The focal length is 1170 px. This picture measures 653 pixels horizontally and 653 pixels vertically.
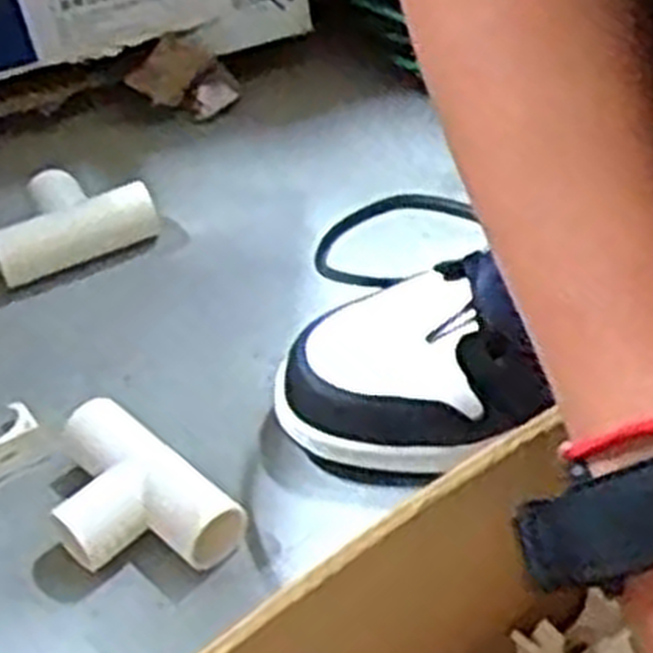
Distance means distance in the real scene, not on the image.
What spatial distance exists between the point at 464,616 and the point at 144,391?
218 mm

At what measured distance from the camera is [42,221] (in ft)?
1.938

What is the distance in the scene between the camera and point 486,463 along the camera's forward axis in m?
0.326

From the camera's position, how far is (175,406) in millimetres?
529

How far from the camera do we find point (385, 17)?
0.664 metres

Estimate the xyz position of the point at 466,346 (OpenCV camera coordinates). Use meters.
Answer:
(0.054, 0.008, 0.452)

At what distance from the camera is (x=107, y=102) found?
2.245 feet

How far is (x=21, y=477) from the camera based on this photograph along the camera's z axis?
1.650ft

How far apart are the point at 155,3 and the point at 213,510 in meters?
0.319

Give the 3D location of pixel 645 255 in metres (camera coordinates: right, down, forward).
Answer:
(0.076, -0.017, 0.277)

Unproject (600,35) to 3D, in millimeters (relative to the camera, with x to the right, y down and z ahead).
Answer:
(67, -71, 284)

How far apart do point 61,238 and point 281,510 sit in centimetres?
20.0

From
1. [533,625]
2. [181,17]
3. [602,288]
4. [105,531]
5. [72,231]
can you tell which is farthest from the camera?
[181,17]

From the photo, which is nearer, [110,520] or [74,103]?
[110,520]

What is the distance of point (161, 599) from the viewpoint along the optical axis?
17.90 inches

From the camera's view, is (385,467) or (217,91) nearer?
(385,467)

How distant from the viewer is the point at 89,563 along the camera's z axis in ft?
1.500

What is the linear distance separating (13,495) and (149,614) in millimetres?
88

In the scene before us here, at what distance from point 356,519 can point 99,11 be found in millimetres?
326

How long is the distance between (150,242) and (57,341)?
79mm

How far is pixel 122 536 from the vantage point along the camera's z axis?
0.461 meters

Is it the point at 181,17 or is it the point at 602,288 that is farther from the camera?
the point at 181,17

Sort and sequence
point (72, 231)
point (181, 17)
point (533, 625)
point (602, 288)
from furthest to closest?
point (181, 17) → point (72, 231) → point (533, 625) → point (602, 288)
